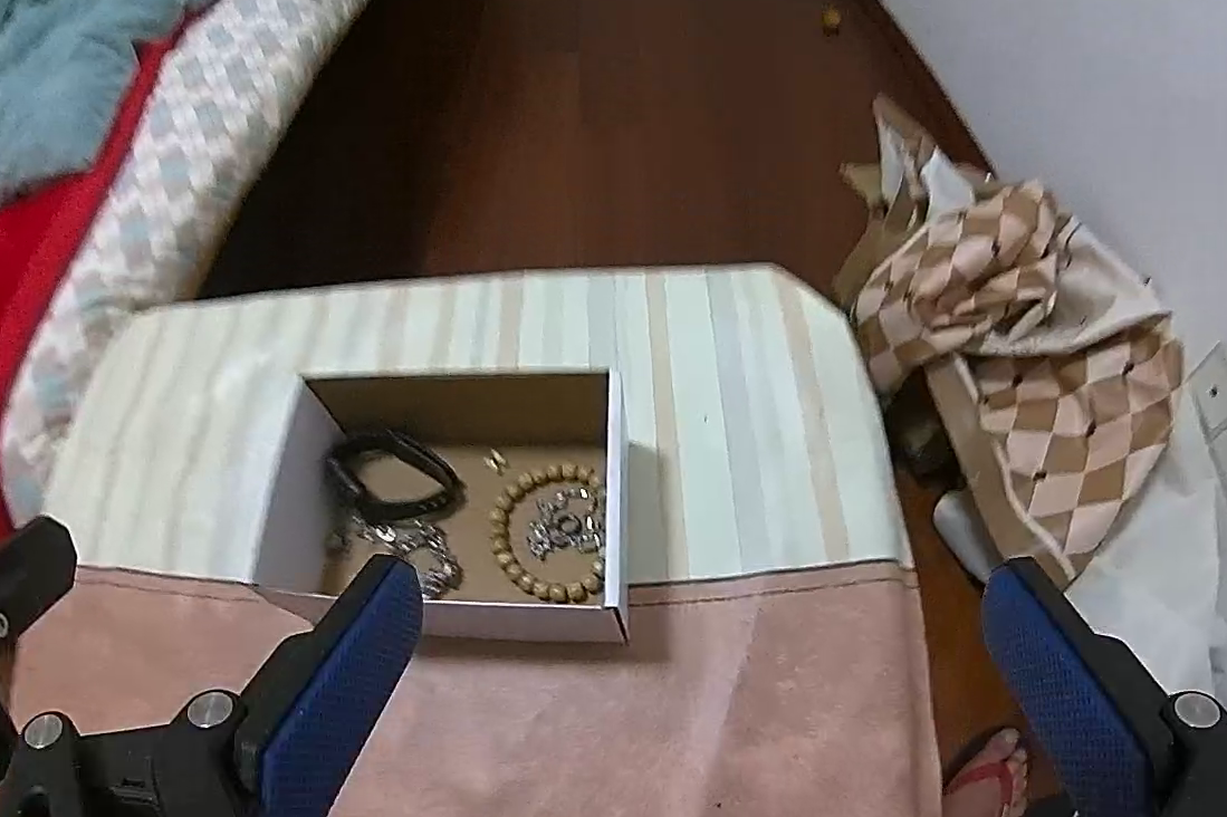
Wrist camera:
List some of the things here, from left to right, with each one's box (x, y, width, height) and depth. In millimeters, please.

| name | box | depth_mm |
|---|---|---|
| white cardboard box | [248, 369, 381, 275] | 363 |
| black wristband | [326, 429, 138, 97] | 356 |
| wooden bead bracelet | [490, 462, 115, 142] | 361 |
| brown checkered cloth | [854, 182, 328, 398] | 684 |

